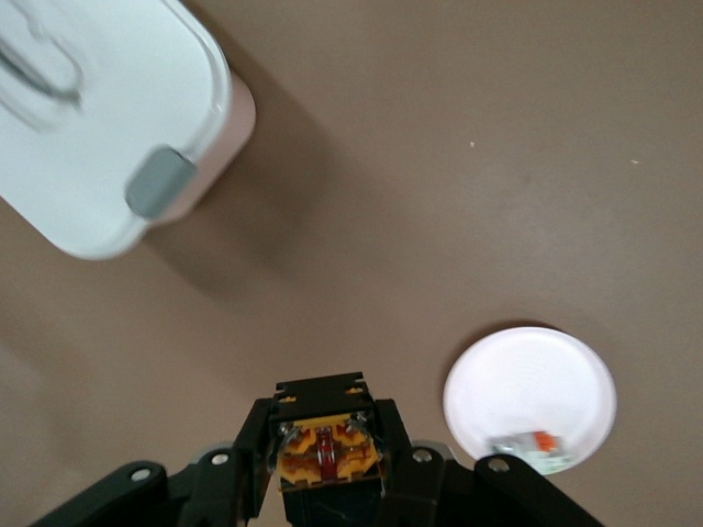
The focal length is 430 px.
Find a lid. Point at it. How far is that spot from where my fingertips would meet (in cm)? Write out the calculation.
Where the fingertips would meet: pixel (325, 419), depth ≈ 16.4 cm
Lid: pixel (531, 392), depth ≈ 49.7 cm
Forward = object depth - fingertip depth = 49.7 - 16.4 = 33.3 cm
Right of the fingertips ≈ 21.9 cm
Down from the fingertips ≈ 9.0 cm
Straight-line distance = √(forward² + right² + down²) = √(33.3² + 21.9² + 9.0²) = 40.9 cm
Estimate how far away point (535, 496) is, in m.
0.10
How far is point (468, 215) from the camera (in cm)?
47.5
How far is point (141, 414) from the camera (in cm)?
58.8
